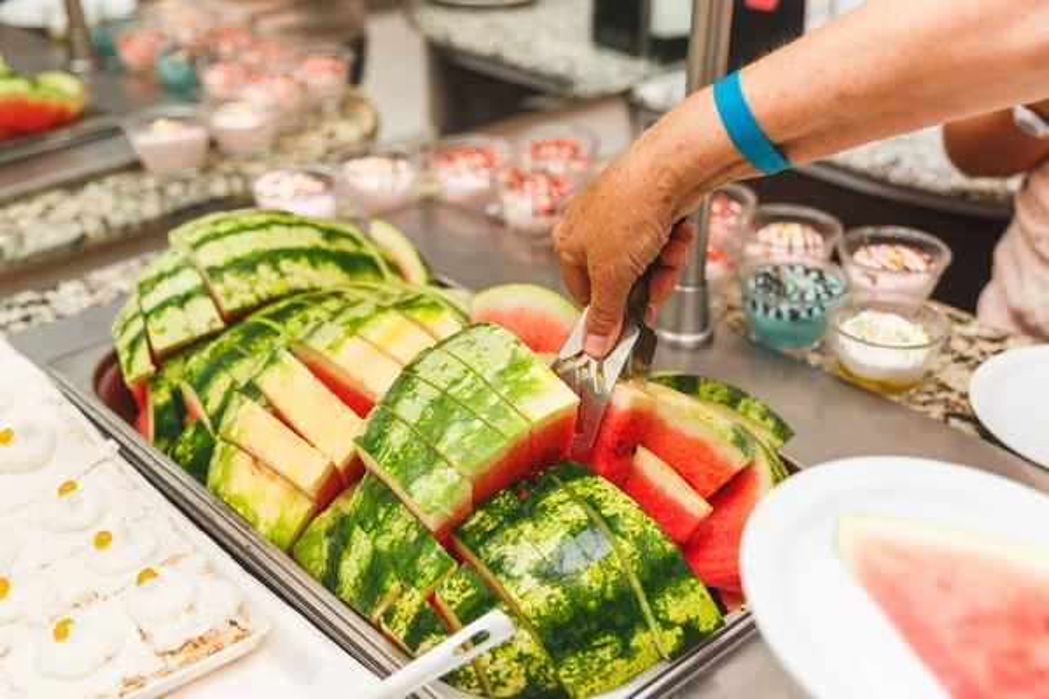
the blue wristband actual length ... 64 millimeters
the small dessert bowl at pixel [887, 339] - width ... 90 millimeters
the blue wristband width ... 19 millimeters
